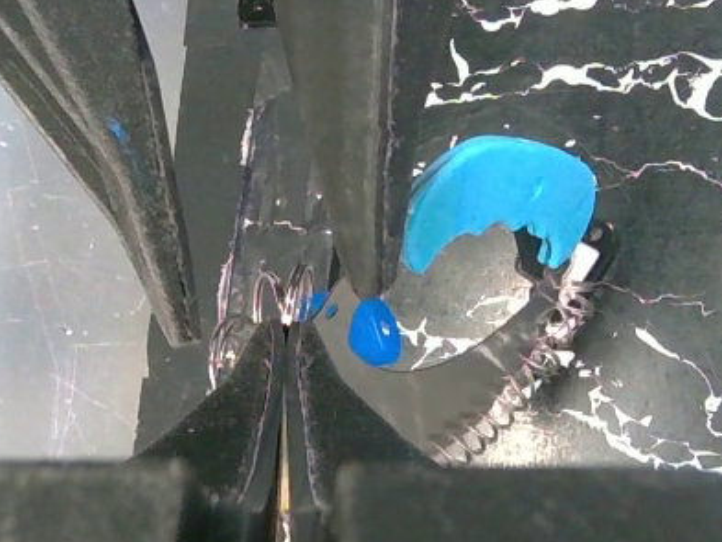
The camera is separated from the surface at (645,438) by thirty-one centimetres.
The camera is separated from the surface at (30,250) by forty-nine centimetres.
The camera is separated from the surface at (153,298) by thirteen centimetres.
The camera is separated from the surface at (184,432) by nine centimetres.
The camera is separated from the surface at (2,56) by fourteen centimetres.
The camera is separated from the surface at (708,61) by thirty centimetres.
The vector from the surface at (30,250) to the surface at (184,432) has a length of forty-six centimetres.
